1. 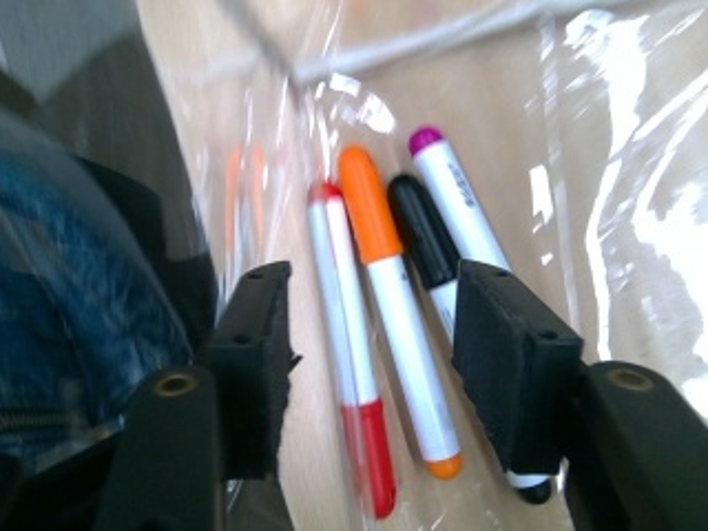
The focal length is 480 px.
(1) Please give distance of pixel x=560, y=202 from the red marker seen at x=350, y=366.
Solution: About 0.105 m
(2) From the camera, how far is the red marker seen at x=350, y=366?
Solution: About 0.192 m
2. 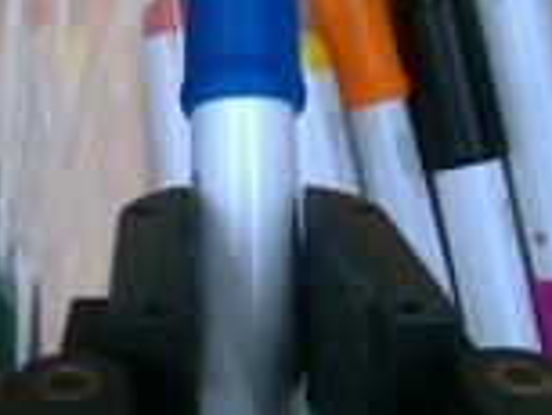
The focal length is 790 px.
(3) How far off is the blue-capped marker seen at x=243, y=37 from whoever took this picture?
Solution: About 0.114 m
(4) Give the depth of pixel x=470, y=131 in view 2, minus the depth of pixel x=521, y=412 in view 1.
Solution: 0.097 m
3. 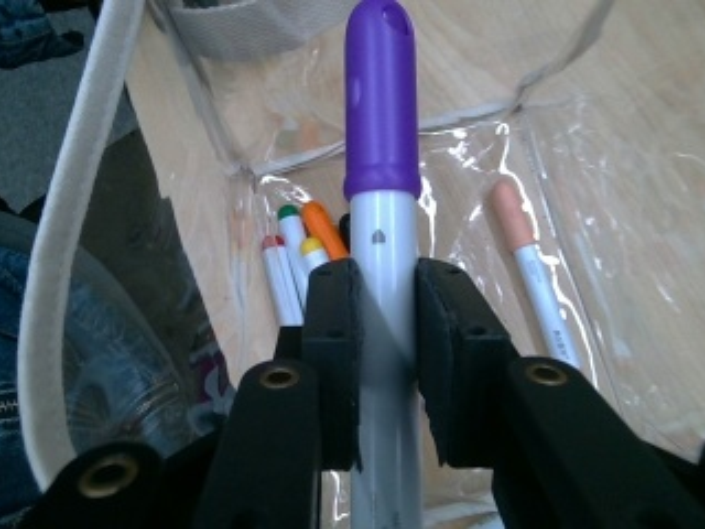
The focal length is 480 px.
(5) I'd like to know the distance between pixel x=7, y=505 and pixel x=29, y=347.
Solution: About 0.183 m
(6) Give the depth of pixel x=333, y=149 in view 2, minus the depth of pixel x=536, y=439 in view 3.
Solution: 0.110 m
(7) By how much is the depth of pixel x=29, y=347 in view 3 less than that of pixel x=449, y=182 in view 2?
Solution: 0.066 m
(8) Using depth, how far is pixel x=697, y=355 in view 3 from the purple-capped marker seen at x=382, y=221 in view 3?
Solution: About 0.289 m
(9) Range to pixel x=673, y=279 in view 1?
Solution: About 0.187 m
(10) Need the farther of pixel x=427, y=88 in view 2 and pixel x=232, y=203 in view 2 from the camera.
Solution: Pixel x=427, y=88 in view 2
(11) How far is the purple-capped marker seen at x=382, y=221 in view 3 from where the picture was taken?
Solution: About 0.114 m
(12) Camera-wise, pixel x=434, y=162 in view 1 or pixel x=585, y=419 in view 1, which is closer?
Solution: Pixel x=585, y=419 in view 1
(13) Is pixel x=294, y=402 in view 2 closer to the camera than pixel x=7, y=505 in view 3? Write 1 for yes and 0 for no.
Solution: 1
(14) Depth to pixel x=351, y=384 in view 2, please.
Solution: About 0.082 m
